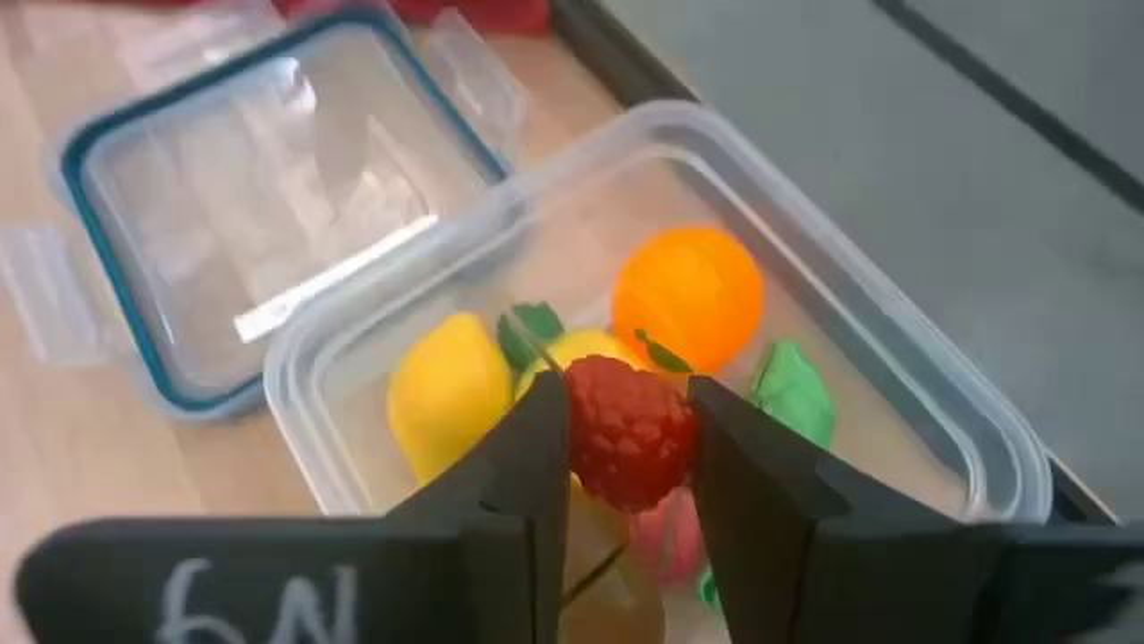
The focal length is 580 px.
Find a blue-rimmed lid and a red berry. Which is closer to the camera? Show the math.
Blue-rimmed lid: pixel (256, 179), depth ≈ 26.7 cm
Red berry: pixel (633, 419), depth ≈ 9.3 cm
Depths: 9.3 < 26.7
Answer: red berry
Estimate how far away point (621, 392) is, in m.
0.097
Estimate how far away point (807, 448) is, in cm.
7.6
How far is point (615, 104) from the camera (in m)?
0.292
